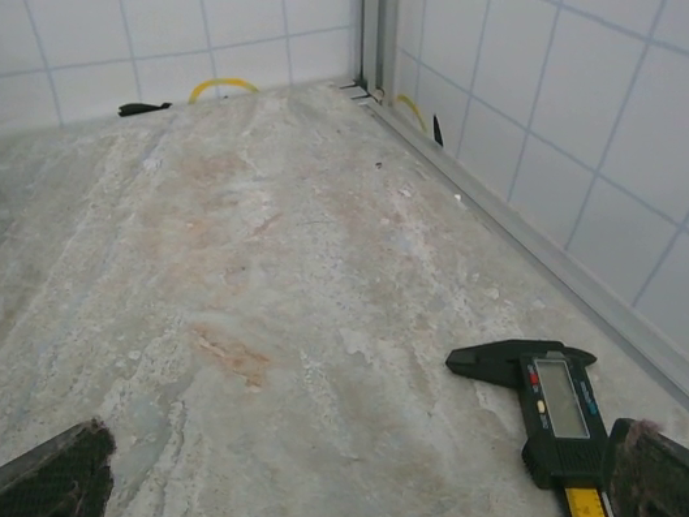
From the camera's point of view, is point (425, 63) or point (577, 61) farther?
point (425, 63)

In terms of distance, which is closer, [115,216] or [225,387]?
[225,387]

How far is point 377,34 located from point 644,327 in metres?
0.39

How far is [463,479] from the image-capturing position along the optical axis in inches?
8.17

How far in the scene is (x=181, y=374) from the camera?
247 millimetres

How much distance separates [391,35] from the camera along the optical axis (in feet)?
1.72

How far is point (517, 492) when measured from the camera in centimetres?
20.3

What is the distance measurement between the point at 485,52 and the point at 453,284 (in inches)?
8.61

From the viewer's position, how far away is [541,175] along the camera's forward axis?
15.13 inches

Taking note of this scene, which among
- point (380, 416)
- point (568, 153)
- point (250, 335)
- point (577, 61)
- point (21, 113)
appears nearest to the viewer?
point (380, 416)

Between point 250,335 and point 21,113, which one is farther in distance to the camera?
point 21,113

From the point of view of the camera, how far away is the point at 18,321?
10.73 inches

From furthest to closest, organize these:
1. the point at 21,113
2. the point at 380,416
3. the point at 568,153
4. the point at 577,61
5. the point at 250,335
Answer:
the point at 21,113 → the point at 568,153 → the point at 577,61 → the point at 250,335 → the point at 380,416

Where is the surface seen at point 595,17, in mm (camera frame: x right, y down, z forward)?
(152, -146, 307)

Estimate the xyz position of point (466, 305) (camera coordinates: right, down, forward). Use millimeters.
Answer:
(68, 26, 282)

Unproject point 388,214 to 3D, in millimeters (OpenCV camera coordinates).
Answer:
(30, -30, 345)

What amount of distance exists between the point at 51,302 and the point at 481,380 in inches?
9.26

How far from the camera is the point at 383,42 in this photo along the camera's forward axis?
531 mm

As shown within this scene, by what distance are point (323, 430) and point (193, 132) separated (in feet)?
0.99

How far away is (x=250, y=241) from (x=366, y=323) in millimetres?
99

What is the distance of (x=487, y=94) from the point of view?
41.8 centimetres

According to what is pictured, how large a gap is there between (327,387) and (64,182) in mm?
266

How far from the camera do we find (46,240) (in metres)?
0.32
